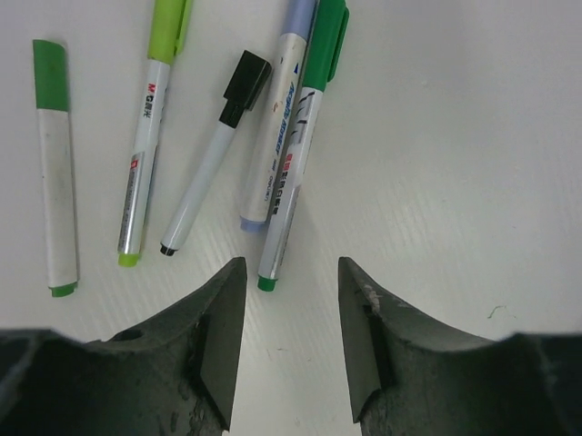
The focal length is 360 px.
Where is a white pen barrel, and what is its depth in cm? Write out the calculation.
Pixel: (178, 229)
Endpoints: (169, 249), (228, 126)
Span in the image = sqrt((228 - 169)**2 + (249 - 126)**2) = 136 px
Physical span ~ 6.6 cm
Depth = focal length * physical span / span in the image = 360 * 6.6 / 136 = 17.5 cm
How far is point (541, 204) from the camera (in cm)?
17.5
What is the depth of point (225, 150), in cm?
17.2
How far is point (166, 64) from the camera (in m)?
0.160
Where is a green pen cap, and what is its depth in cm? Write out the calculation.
Pixel: (332, 17)
Endpoints: (310, 40), (341, 47)
Span in the image = sqrt((341 - 310)**2 + (47 - 40)**2) = 32 px
Physical span ~ 1.5 cm
Depth = focal length * physical span / span in the image = 360 * 1.5 / 32 = 16.9 cm
